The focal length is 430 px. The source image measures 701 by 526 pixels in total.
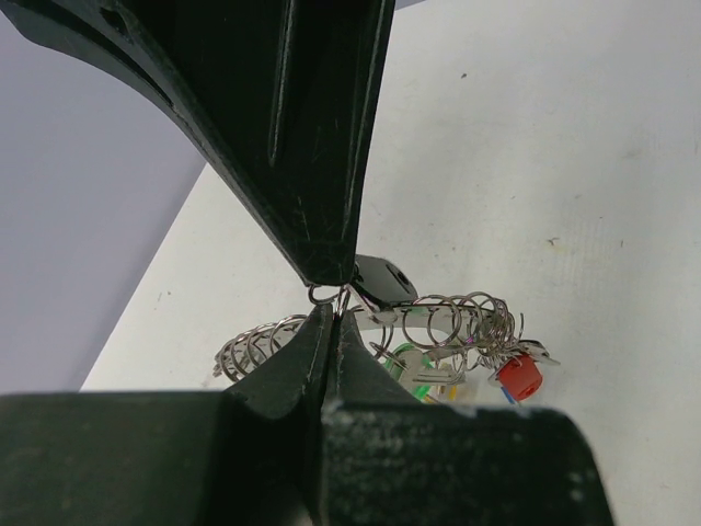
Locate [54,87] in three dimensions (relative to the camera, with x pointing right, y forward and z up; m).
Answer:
(-0.404, 0.584, 0.248)

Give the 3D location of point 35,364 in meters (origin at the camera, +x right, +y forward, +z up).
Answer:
(-0.435, 0.592, -0.134)

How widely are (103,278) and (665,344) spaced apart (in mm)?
695

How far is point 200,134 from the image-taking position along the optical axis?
0.348 feet

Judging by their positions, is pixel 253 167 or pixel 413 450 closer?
pixel 413 450

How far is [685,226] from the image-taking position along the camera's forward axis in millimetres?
306

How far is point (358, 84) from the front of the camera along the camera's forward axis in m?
0.107

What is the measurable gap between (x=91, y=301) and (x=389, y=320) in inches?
24.92

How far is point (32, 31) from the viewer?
0.122m

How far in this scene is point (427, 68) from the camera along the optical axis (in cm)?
55.6

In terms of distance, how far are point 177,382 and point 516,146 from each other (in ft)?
1.507

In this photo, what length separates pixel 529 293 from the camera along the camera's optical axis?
1.124 ft

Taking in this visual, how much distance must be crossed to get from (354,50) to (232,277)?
1.584 ft

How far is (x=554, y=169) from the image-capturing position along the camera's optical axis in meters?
0.384

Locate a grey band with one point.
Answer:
(438, 318)

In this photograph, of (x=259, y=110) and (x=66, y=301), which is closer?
(x=259, y=110)

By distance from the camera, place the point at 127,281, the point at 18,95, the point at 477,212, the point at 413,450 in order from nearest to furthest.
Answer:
the point at 413,450 < the point at 477,212 < the point at 18,95 < the point at 127,281

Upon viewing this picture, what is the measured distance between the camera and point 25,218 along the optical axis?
57.0 centimetres
